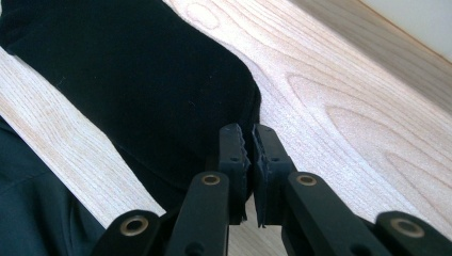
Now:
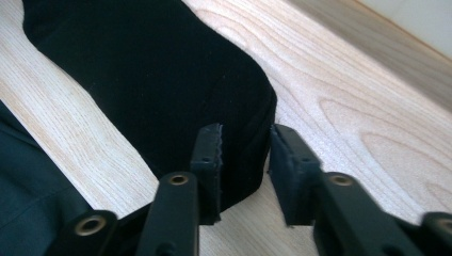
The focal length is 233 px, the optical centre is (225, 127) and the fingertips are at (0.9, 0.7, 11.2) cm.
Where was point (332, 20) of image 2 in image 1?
out of view
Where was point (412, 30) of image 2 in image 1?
[375, 6]
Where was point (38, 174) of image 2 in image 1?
[14, 159]
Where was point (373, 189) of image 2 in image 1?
[337, 159]
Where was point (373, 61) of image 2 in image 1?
[340, 37]
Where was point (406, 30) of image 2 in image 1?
[370, 7]
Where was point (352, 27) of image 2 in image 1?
[320, 4]
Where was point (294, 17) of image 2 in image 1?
out of view
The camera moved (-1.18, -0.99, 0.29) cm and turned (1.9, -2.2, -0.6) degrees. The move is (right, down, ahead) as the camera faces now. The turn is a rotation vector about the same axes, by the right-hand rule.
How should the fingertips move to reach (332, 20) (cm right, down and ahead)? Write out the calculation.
Match in image 1: out of view, so can't triangulate
Estimated depth ≈ 14.0 cm
Right of the camera = (x - centre x) × depth / focal length = (332 - 225) × 14.0 / 233 = 6.4 cm
Down from the camera = (y - centre y) × depth / focal length = (20 - 127) × 14.0 / 233 = -6.4 cm
Offset = (right, down, depth) - fingertips = (6.4, -6.4, 14.0) - (0.9, 0.7, 11.2) = (5.5, -7.1, 2.8) cm
Between the fingers? no
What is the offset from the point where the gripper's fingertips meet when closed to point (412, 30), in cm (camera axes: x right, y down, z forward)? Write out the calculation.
Match in image 1: (375, 6)
Lens distortion: small
With the camera's turn undone = (375, 6) rotated by (-1.9, 2.2, 0.6) degrees = (387, 14)
Shift in x = 387 - 412 = -25 px
Pixels from centre = 387 - 225 = 162 px
Depth = (focal length × move right - pixels from centre × move ahead) / shift = (233 × (-1.18) - 162 × 0.29) / (-25) = (-274.94 - 46.98) / (-25) = -321.92 / (-25) = 12.9 cm
Right of the camera ≈ 10.5 cm
Down from the camera ≈ -5.5 cm
Offset = (right, down, depth) - fingertips = (10.5, -5.5, 12.9) - (0.9, 0.7, 11.2) = (9.6, -6.2, 1.7) cm
Between the fingers? no
